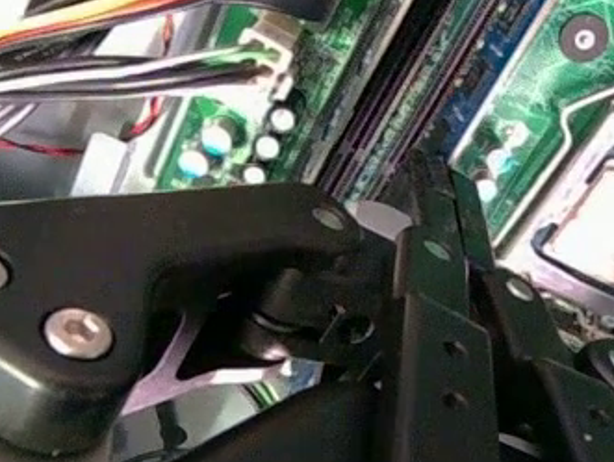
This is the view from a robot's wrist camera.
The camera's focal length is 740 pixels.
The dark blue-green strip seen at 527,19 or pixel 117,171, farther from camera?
pixel 117,171
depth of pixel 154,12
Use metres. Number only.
0.14
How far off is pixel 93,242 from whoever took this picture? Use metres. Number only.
0.09
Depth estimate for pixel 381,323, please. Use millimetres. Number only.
110
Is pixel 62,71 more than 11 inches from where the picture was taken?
no
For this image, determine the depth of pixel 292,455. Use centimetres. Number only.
8
